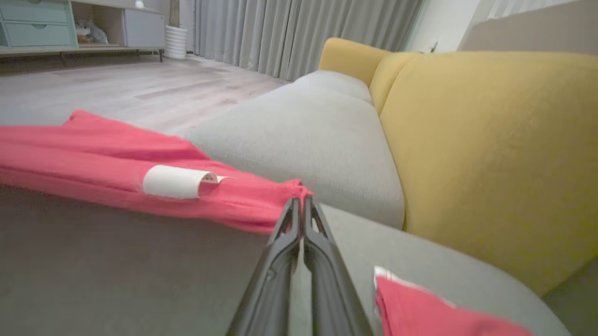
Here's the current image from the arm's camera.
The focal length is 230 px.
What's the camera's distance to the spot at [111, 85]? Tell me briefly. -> Looks like 157 centimeters.
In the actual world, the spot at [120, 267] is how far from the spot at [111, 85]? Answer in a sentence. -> My estimate is 197 centimeters.
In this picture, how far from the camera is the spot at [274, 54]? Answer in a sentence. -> It's roughly 315 centimeters from the lens.
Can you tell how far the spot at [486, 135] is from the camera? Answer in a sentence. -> The spot at [486, 135] sits about 37 centimeters away.
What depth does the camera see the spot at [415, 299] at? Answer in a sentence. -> It's about 20 centimeters away.
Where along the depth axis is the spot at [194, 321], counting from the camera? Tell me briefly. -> Approximately 17 centimeters.
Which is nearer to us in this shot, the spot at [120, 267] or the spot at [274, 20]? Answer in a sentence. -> That would be the spot at [120, 267].
